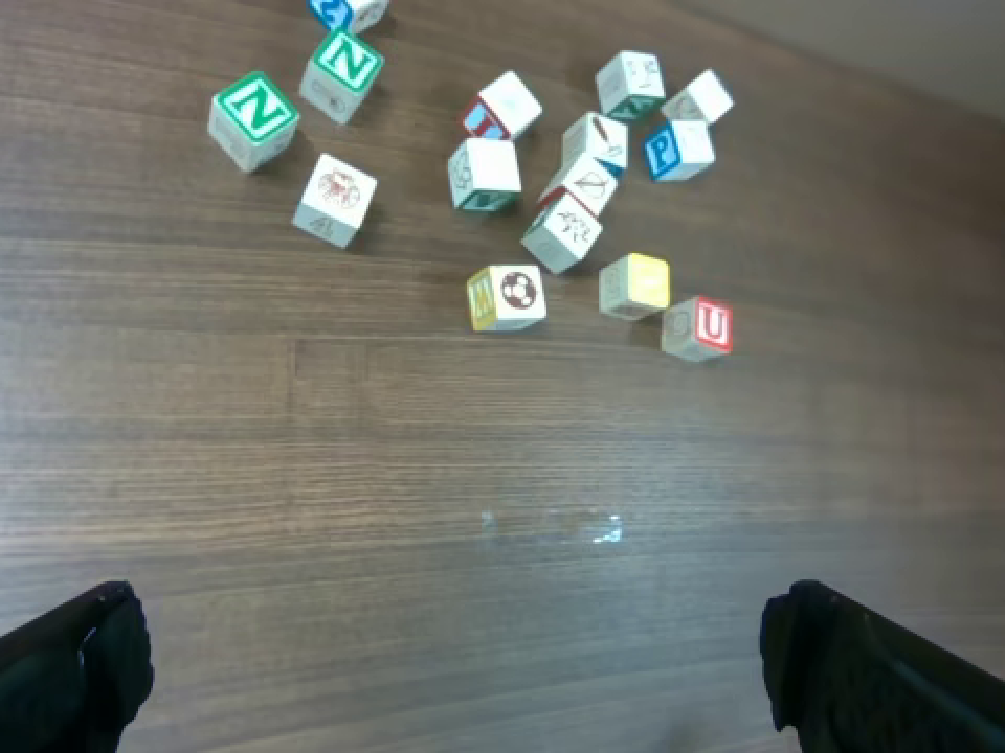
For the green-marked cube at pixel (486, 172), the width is forty millimetres.
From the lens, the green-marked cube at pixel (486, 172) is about three hundred sixty-nine millimetres away.
